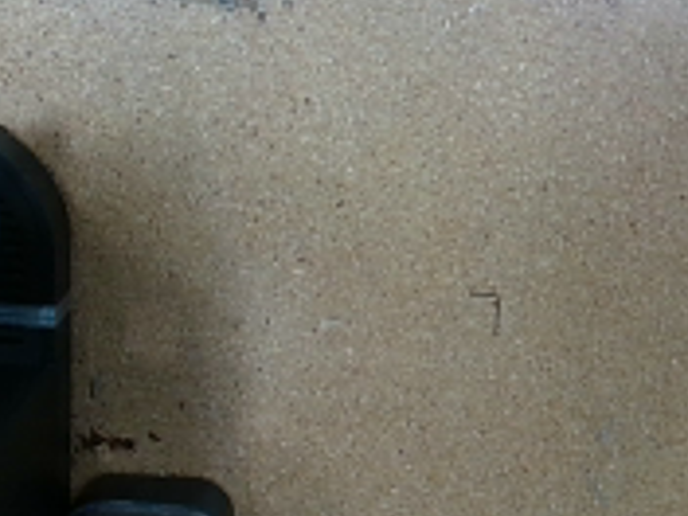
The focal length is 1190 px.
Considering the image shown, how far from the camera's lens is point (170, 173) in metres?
0.55

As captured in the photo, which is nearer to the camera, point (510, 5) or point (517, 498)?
point (510, 5)

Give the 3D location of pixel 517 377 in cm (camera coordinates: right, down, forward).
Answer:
(8.2, 5.6, 57.0)

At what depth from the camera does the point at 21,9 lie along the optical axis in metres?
0.53

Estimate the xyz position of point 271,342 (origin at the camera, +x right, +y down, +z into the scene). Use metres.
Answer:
(-0.034, 0.040, 0.569)

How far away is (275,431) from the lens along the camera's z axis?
22.93 inches

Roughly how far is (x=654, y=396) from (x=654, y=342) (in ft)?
0.09

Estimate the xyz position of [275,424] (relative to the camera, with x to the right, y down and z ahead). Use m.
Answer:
(-0.033, 0.079, 0.581)

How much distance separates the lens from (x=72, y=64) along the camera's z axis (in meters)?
0.53

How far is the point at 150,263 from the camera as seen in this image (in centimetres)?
56.0

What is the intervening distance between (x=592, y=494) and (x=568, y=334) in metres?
0.08

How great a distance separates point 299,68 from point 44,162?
0.12 m

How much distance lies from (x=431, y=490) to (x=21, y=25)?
29.1 centimetres

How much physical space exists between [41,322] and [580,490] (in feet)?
0.87

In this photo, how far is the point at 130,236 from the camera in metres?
0.56

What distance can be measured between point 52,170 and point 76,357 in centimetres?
9.1

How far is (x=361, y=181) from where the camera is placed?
0.55 meters

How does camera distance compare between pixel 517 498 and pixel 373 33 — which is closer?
pixel 373 33

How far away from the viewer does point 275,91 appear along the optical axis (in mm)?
534

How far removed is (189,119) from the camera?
0.54 meters
